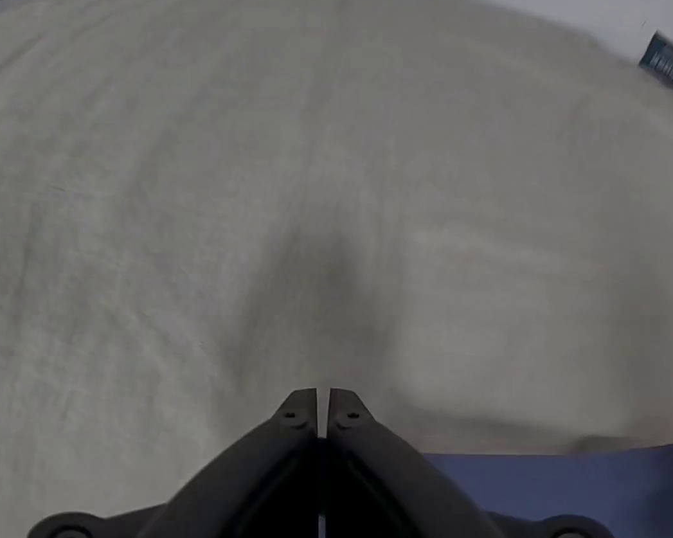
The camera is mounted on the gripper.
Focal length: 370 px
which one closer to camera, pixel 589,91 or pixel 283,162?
Closer: pixel 283,162
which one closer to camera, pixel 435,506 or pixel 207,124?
Closer: pixel 435,506
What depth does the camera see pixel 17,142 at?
9.0 in or so.
